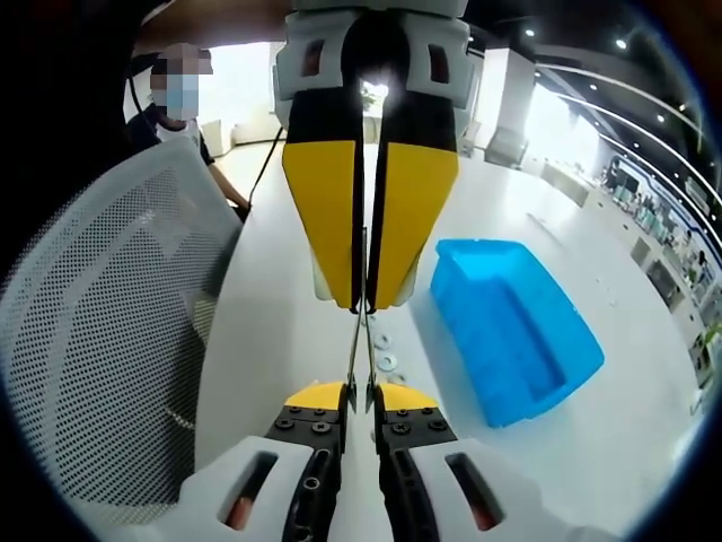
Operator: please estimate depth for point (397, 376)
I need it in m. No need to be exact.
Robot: 0.16 m.
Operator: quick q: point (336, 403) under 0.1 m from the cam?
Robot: Yes.
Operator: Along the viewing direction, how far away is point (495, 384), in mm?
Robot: 132 mm.
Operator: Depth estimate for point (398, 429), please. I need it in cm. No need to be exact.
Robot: 7 cm.
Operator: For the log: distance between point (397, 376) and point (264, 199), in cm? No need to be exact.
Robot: 34 cm.
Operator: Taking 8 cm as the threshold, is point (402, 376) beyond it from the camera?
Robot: Yes.
